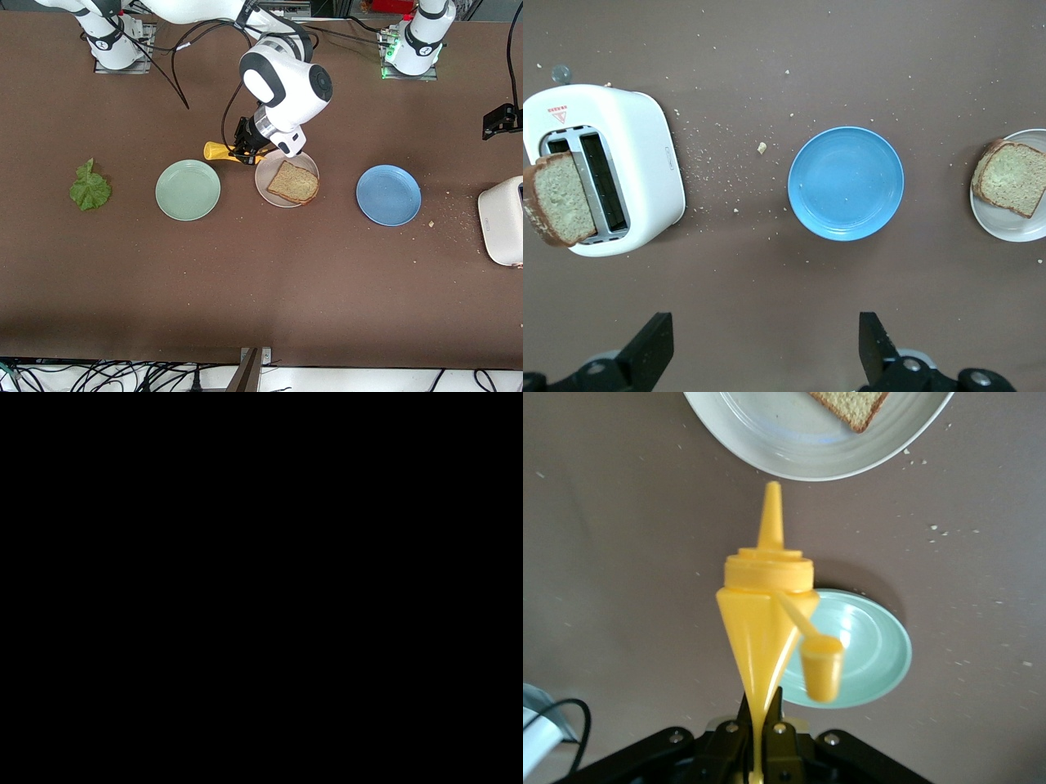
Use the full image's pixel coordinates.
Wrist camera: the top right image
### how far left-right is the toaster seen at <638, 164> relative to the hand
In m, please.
That's 0.183 meters to the left.

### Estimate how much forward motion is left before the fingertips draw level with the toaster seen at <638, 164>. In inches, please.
Around 9.9 inches to go.

